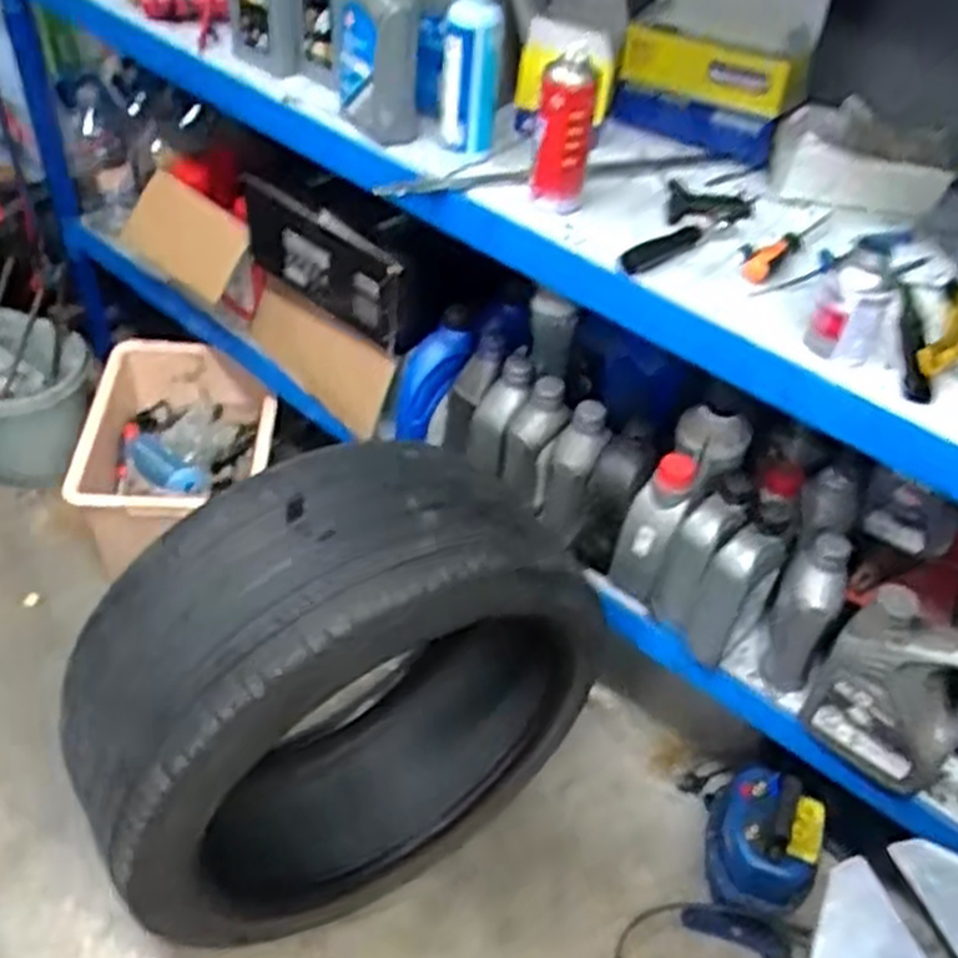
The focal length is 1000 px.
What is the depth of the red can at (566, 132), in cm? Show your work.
Opposite edges: (577, 52), (557, 212)
Real span ≈ 19.0 cm
Span in pixels = √((577 − 557)² + (212 − 52)²) = 161 px
Depth = focal length × real span / span in pixels = 1000 × 19.0 / 161 = 118.0 cm
